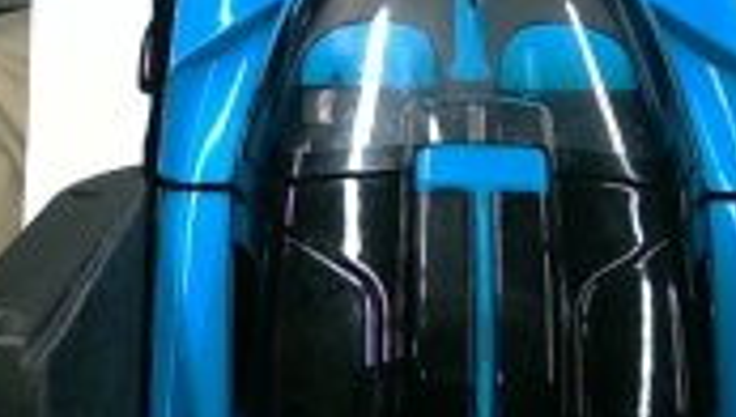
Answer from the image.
Does the spot at pixel (708, 65) fall at a range of less than 5 cm from the camera? Write 1 for yes and 0 for no.

0

Could you estimate how far the spot at pixel (287, 108) is from the camera? (Unit: cm) Answer in a sentence.

Looking through the camera, the spot at pixel (287, 108) is about 8 cm away.

camera to the spot at pixel (112, 329) distance pls
(Unit: cm) Answer in a sentence.

In this image, the depth of the spot at pixel (112, 329) is roughly 8 cm.

Range to the spot at pixel (584, 278)? (Unit: cm) Answer in a sentence.

The distance between the camera and the spot at pixel (584, 278) comes out to 8 cm.

